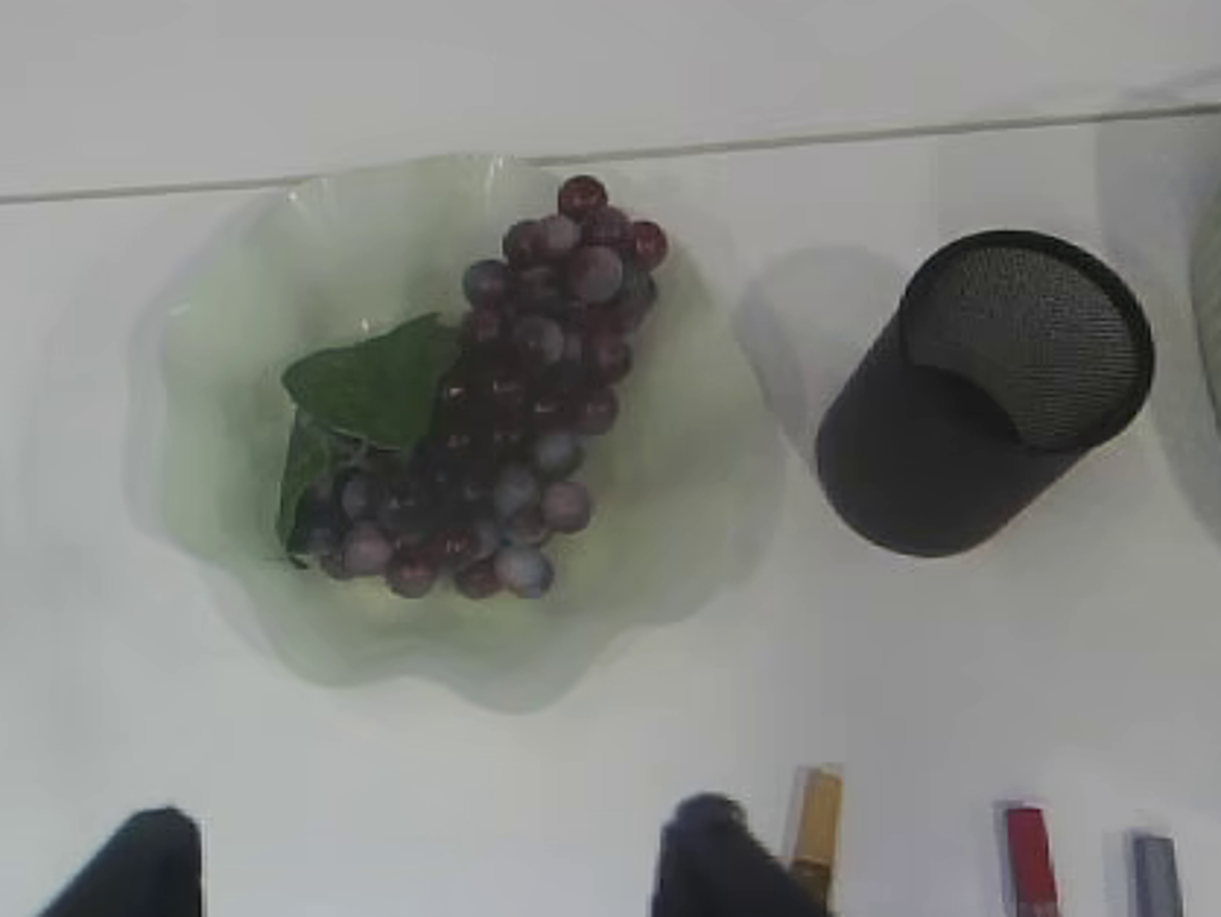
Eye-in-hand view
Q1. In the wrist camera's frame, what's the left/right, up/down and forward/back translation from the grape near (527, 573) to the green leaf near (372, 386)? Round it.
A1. left by 2 inches; up by 3 inches; back by 0 inches

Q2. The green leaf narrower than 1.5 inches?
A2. no

